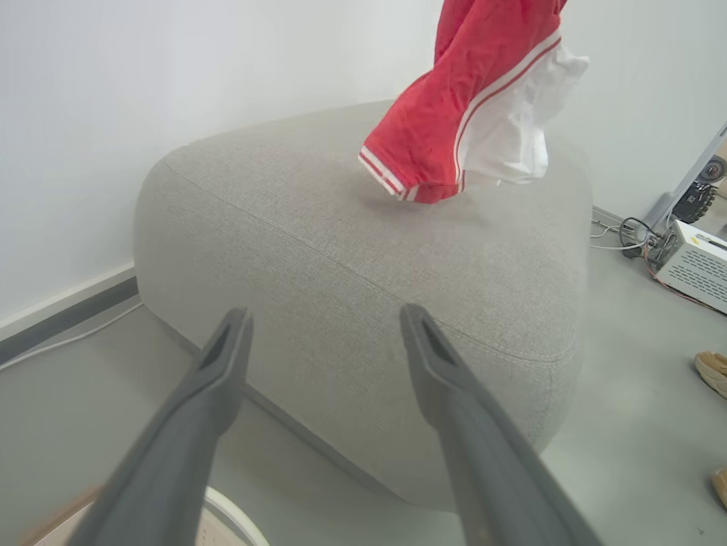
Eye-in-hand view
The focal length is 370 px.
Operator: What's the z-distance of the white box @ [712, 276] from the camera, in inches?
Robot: About 46.4 in from the camera.
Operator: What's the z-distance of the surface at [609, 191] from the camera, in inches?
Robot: About 58.1 in from the camera.
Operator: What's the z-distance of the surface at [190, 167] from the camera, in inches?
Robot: About 16.5 in from the camera.
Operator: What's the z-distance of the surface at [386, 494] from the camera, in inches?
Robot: About 20.5 in from the camera.
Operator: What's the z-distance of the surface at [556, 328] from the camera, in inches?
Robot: About 13.9 in from the camera.
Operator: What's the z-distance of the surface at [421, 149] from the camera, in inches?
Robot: About 13.4 in from the camera.
